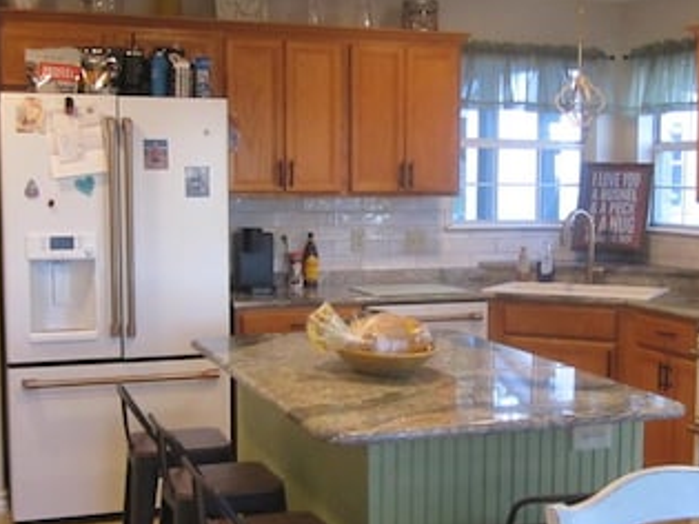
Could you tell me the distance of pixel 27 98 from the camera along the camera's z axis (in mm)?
4627

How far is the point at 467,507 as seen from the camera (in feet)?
9.60

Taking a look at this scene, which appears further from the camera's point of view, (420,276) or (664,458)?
(420,276)

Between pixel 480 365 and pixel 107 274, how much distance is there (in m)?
1.95

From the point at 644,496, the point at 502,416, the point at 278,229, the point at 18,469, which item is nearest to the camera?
the point at 644,496

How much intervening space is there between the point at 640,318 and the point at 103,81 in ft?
8.27

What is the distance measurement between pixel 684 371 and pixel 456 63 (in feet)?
6.17

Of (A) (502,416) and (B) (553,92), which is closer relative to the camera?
(A) (502,416)

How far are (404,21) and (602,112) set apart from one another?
1.34m

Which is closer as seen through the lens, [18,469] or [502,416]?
[502,416]

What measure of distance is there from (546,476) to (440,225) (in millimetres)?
3200

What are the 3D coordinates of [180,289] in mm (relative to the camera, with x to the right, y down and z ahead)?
(-698, 117, 4894)

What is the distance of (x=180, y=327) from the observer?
16.1 ft

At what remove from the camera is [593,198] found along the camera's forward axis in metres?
6.32

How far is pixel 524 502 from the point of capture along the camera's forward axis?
8.01 ft

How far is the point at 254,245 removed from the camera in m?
5.47

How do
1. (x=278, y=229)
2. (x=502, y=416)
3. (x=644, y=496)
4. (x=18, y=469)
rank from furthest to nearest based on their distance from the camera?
(x=278, y=229) > (x=18, y=469) > (x=502, y=416) > (x=644, y=496)

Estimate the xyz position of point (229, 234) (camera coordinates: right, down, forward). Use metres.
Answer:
(-0.54, -0.13, 5.37)

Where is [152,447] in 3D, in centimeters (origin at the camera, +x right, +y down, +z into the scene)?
(-61, 58, 365)

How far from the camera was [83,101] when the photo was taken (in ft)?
15.4

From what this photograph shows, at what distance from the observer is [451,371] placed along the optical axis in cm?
331

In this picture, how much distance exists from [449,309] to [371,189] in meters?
0.70

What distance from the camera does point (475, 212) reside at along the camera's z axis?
6267 mm
